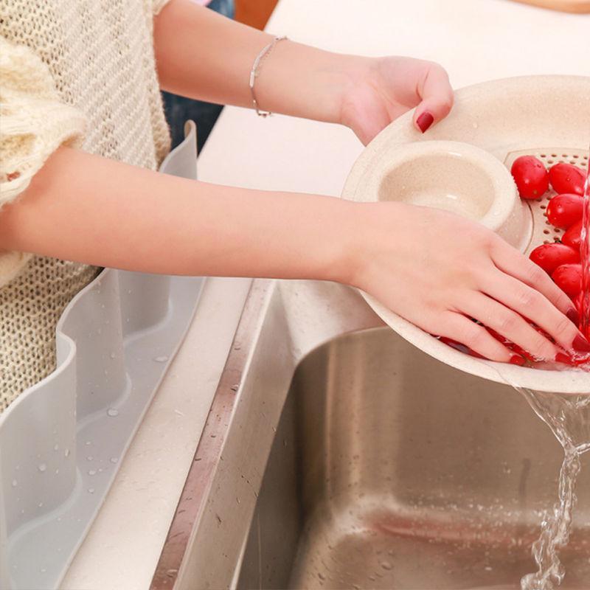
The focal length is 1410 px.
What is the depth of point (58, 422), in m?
0.811
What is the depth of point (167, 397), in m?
0.927
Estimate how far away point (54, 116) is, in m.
0.765
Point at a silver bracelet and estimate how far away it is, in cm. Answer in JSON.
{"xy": [257, 73], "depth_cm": 105.2}
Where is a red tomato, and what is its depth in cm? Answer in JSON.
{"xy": [554, 256], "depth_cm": 90.3}
